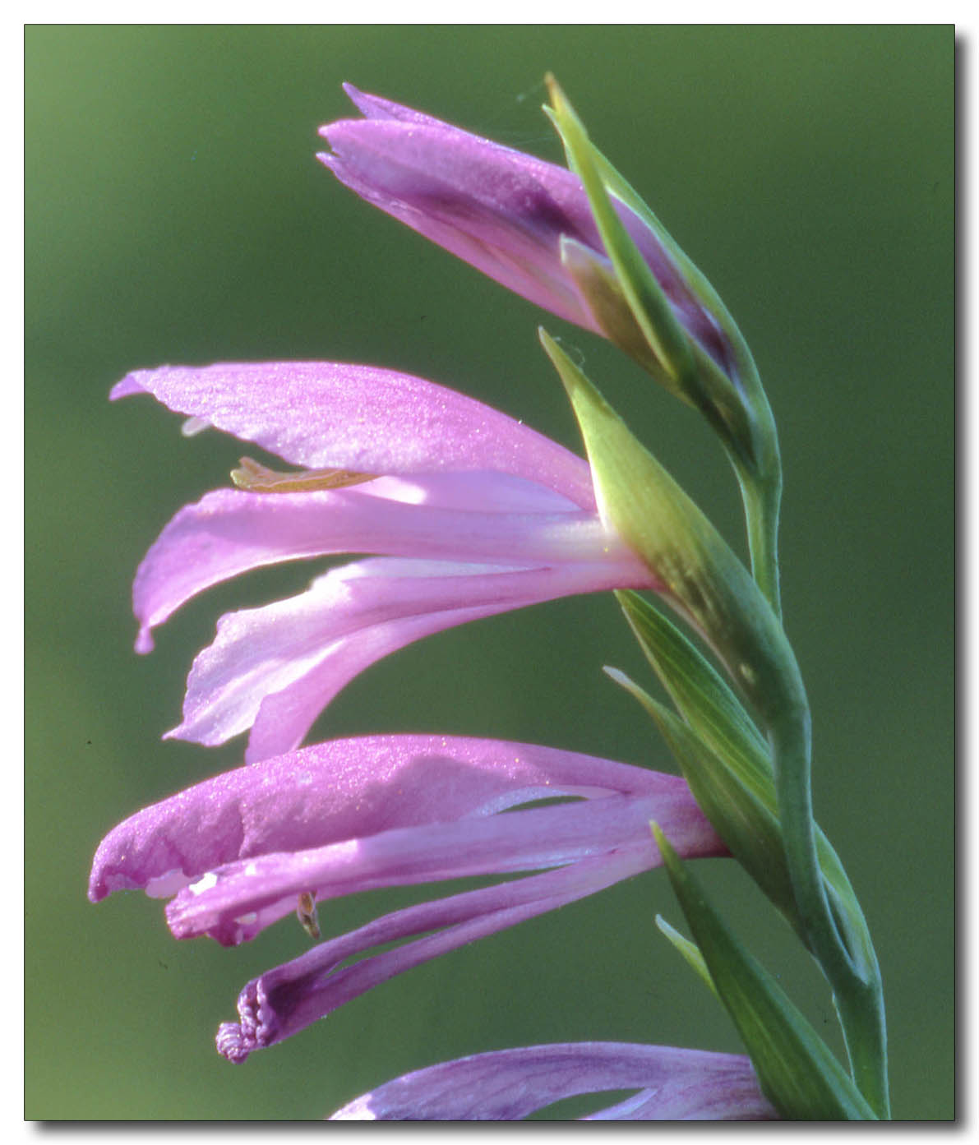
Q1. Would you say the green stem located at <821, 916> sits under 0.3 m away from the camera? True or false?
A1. true

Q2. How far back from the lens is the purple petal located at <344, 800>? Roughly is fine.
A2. 0.11 m

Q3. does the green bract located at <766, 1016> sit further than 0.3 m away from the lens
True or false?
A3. false

